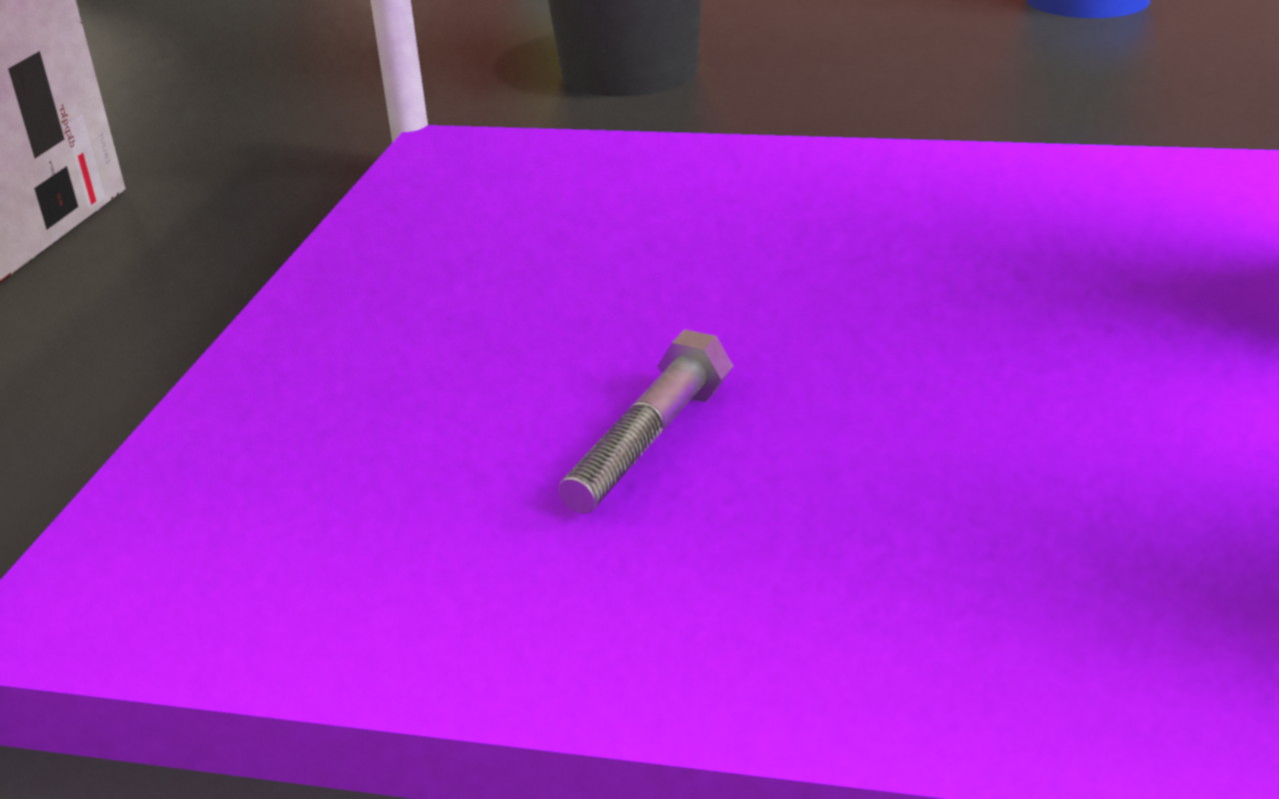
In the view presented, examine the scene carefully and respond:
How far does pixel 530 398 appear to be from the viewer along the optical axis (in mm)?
301

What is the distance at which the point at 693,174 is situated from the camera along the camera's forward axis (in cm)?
39.3

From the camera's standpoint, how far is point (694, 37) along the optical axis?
488mm

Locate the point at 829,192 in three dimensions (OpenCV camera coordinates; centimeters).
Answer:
(5.0, -5.4, 37.8)

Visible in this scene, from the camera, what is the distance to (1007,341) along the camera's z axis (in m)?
0.31

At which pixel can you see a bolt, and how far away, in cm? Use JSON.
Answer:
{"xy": [647, 417], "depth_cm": 27.5}

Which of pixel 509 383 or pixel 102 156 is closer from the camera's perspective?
pixel 509 383

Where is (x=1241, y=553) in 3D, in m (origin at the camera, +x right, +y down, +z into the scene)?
(0.102, 0.026, 0.246)

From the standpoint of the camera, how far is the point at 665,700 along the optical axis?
8.82 inches

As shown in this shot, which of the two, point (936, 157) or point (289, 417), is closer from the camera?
point (289, 417)

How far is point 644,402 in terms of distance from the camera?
278 millimetres

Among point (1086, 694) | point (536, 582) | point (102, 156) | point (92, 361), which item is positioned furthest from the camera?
point (102, 156)

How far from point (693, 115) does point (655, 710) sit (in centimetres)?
28.2

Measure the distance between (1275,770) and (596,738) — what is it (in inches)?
3.83

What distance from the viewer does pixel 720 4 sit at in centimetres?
56.4

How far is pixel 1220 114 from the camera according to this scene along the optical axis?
0.45 metres

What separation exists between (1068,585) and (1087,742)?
0.117 ft

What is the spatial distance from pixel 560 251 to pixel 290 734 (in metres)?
0.16
